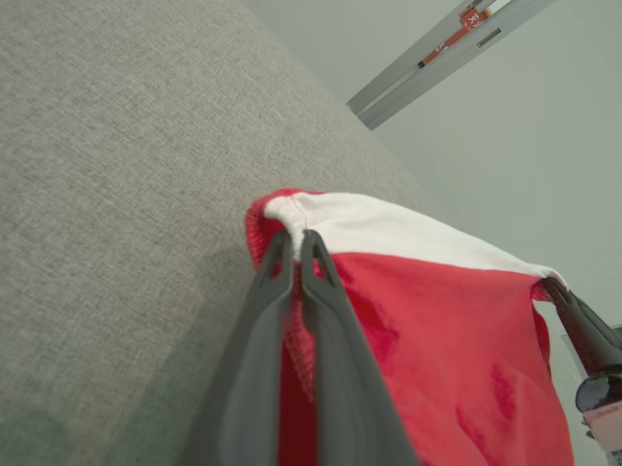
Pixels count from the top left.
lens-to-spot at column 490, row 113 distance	57cm.
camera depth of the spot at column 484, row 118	58cm.
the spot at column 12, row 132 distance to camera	10cm.
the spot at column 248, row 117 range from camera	19cm.
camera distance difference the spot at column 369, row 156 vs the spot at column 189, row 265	16cm.
